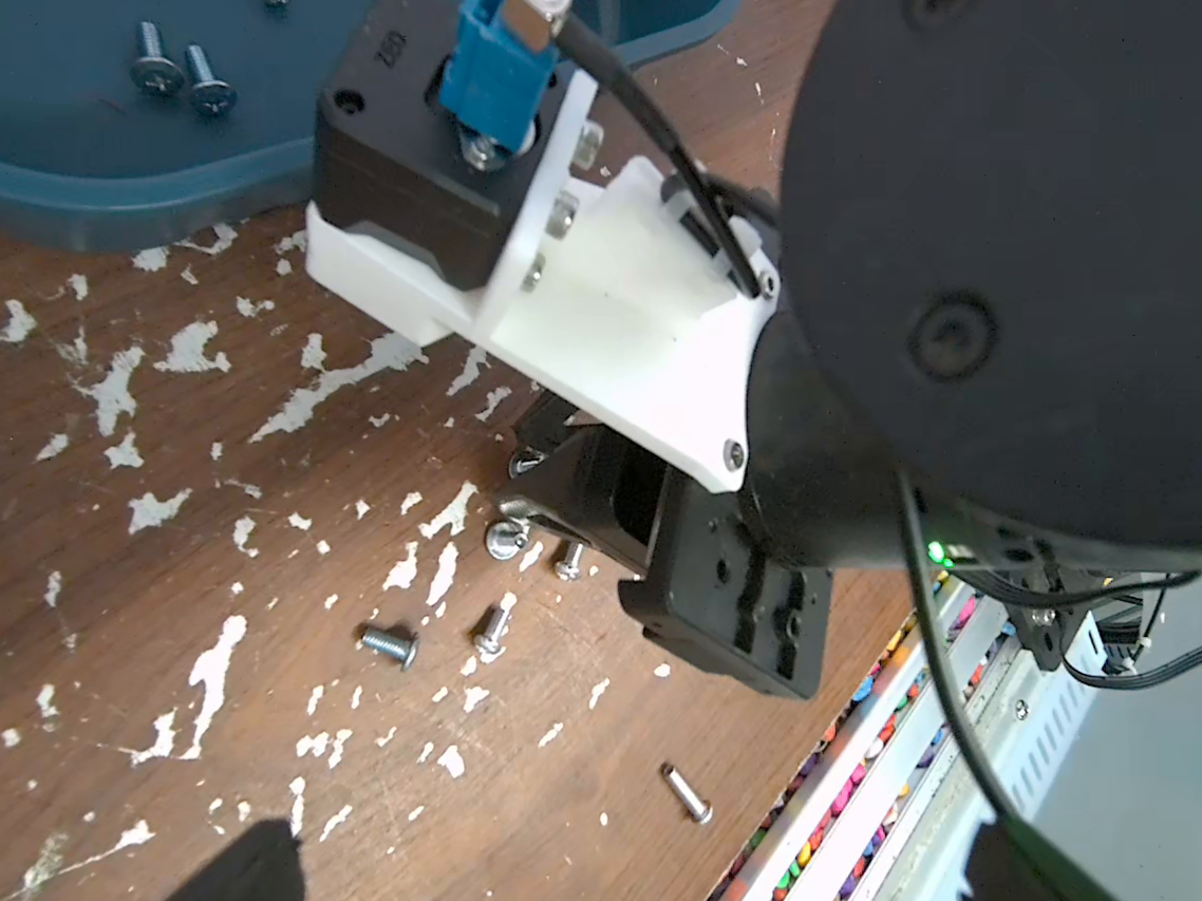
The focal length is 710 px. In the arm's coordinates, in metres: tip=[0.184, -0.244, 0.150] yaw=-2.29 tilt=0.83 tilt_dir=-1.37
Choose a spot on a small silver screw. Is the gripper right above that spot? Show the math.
Small silver screw: pixel (381, 640)
Spot straight below the gripper: (368, 704)
Gap right in the image ≈ 0.001 m
Gap up in the image ≈ 0.018 m
Image right, in the arm's axes = (cos(yaw), sin(yaw)) = (cos(-2.29), sin(-2.29)) = (-0.659, -0.752)
Image up, in the arm's axes = (-sin(yaw), cos(yaw)) = (0.752, -0.659)
Move = gap right · image right + gap up · image up = 0.001 · (-0.659, -0.752) + 0.018 · (0.752, -0.659) = (0.013, -0.013) m
Goal = tip + move = (0.184, -0.244) + (0.013, -0.013) = (0.197, -0.257) m
Distance to move = √(0.013² + (-0.013)²) = 0.018 m
Lined up (within 0.02 m)? 0.018 < 0.02, so yes
